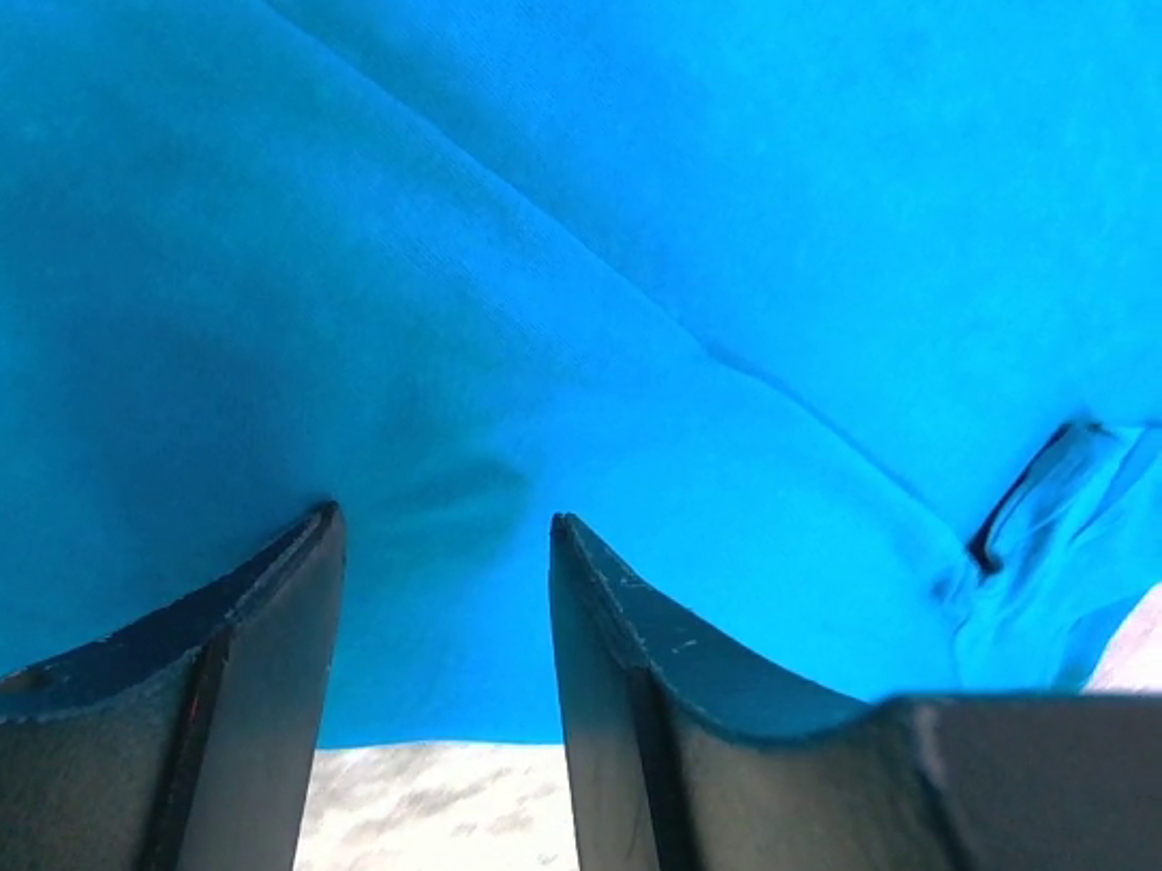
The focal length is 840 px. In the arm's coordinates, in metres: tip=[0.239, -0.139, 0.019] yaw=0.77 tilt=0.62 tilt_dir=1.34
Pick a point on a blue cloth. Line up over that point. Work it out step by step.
Blue cloth: pixel (437, 298)
Where the gripper would land: (404, 487)
Offset right in the picture ≈ 0.007 m
Offset up in the picture ≈ 0.038 m
Picture right, in the arm's axes = (cos(yaw), sin(yaw)) = (cos(0.77), sin(0.77)) = (0.718, 0.696)
Picture up, in the arm's axes = (-sin(yaw), cos(yaw)) = (-0.696, 0.718)
Move = offset right × picture right + offset up × picture up = 0.007 × (0.718, 0.696) + 0.038 × (-0.696, 0.718) = (-0.021, 0.032) m
Target = tip + move = (0.239, -0.139) + (-0.021, 0.032) = (0.218, -0.107) m
Length of the move = √((-0.021)² + 0.032²) = 0.038 m
Lined up to begin with (within 0.02 m)? 0.038 ≥ 0.02, so no
